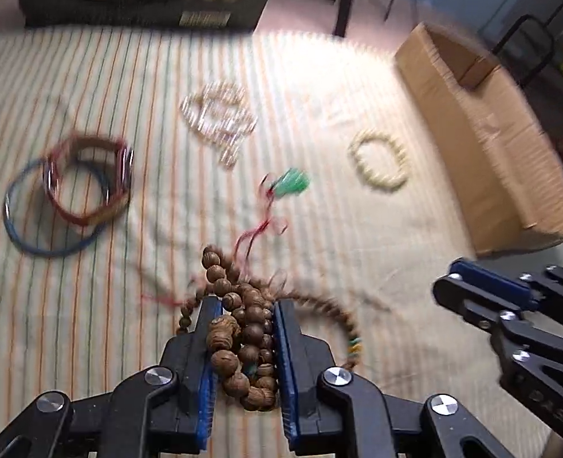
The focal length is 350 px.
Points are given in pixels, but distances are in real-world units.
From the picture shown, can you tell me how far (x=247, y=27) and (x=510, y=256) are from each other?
13.79 inches

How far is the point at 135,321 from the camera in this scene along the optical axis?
174mm

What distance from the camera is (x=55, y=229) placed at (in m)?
0.176

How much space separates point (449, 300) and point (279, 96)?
0.208 m

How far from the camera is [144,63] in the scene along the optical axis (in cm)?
25.2

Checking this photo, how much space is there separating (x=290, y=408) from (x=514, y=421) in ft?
0.951

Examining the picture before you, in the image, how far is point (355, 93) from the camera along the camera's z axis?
0.324m

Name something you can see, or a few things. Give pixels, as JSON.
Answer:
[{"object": "blue bangle", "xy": [43, 224]}, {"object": "bunched wooden bead necklace", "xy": [244, 349]}]

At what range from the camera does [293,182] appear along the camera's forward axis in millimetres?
246

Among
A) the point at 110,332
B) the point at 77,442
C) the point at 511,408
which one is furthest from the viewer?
the point at 511,408

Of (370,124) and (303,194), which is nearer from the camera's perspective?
(303,194)

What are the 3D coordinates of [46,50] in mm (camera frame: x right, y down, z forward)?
(-196, -153, 222)

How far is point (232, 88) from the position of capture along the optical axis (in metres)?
0.271

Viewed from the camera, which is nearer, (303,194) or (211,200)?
(211,200)

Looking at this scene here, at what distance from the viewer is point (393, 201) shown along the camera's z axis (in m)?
0.274

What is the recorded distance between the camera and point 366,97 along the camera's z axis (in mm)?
326

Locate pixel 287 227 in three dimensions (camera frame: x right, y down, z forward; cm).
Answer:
(0.4, -0.1, 23.0)

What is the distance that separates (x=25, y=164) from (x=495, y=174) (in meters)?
0.345
